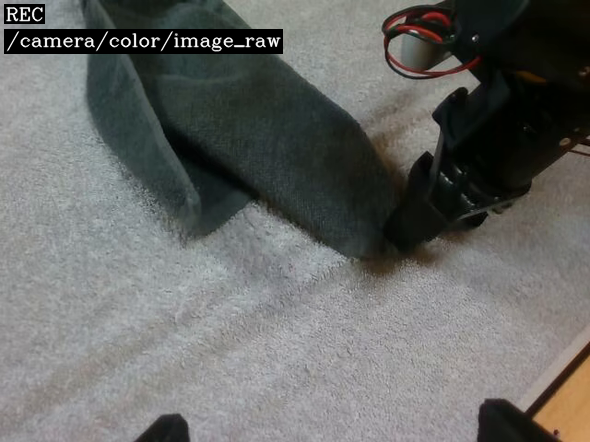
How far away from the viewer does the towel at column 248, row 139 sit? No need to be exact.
about 345 millimetres
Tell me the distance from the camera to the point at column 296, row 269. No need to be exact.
about 324 millimetres
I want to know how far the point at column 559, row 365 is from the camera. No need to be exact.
about 329 millimetres
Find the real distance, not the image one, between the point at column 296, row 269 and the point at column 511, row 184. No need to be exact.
about 125 millimetres
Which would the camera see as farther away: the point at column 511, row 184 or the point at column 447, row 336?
the point at column 447, row 336
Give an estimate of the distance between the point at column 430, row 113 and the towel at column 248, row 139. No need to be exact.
about 129 millimetres
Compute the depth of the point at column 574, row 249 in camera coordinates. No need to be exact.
about 363 millimetres
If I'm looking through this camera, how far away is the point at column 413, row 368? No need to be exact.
about 311 millimetres
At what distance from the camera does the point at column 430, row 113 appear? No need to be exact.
about 384 millimetres
